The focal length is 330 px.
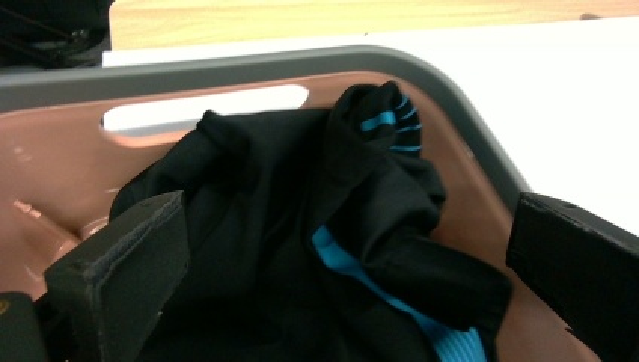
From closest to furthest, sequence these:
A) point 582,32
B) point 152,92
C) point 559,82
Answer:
1. point 152,92
2. point 559,82
3. point 582,32

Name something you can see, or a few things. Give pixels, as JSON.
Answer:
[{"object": "black clothes", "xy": [302, 249]}]

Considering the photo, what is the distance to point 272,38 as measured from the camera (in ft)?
0.958

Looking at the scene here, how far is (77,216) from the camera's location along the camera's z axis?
15.1 cm

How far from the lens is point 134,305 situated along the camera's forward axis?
0.063m

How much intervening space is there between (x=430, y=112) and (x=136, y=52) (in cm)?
20.5

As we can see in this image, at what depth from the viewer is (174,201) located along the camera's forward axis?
0.254ft

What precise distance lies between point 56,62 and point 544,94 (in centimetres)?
126.5

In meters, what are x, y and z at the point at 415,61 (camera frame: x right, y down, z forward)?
(0.041, -0.051, 0.139)

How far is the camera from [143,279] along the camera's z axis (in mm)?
66

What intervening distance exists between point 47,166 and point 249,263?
0.087 m

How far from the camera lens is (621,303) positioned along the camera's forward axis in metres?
0.063

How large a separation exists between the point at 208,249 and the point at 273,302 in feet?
0.132

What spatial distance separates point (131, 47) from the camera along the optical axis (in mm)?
257

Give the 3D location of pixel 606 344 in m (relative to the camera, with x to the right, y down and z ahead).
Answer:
(0.059, 0.033, 0.067)

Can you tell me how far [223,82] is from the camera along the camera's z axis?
0.124 m

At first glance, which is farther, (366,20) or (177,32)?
(366,20)

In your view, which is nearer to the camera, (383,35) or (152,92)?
(152,92)
